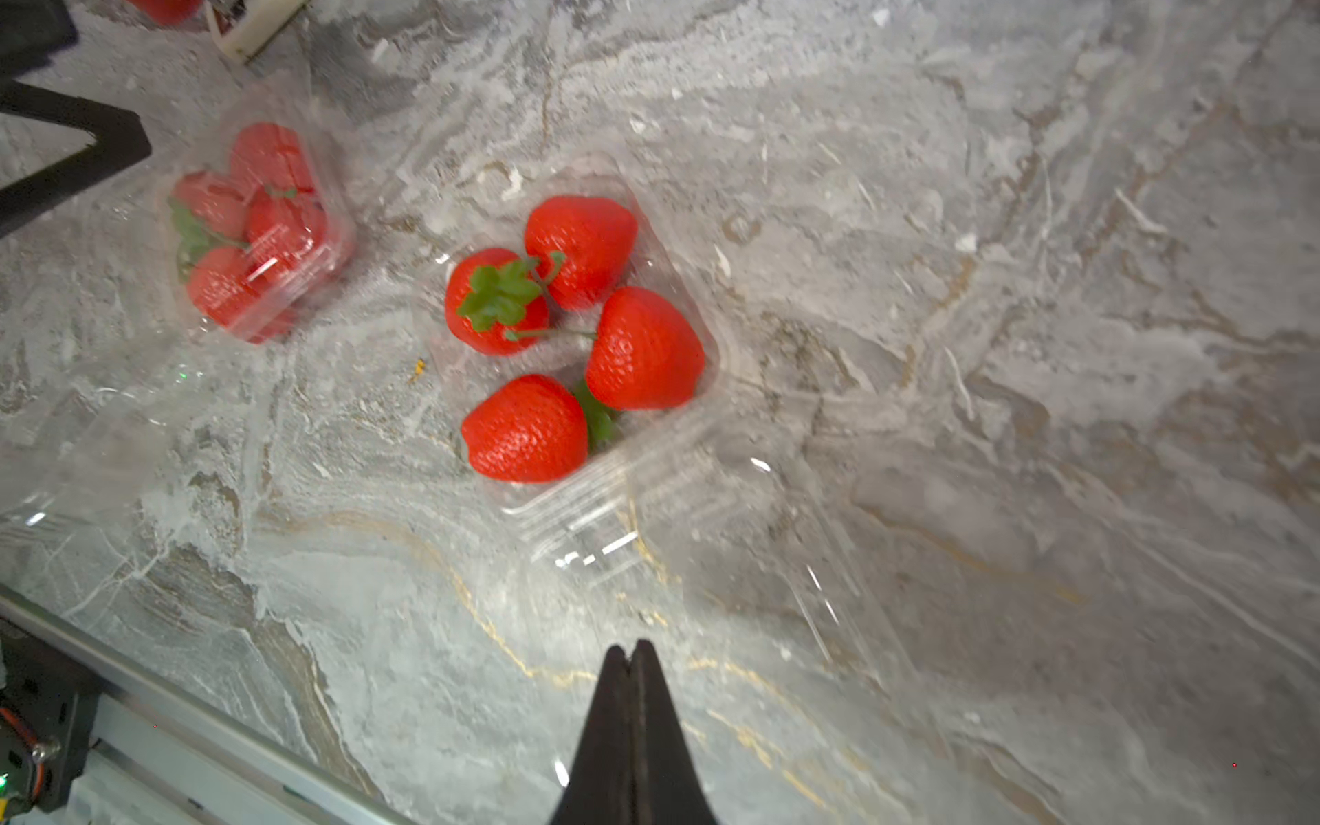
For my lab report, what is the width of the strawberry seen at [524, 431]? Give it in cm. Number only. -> 4.3
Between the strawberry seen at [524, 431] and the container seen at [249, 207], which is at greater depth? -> container
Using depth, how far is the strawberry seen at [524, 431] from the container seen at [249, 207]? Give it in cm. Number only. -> 18.1
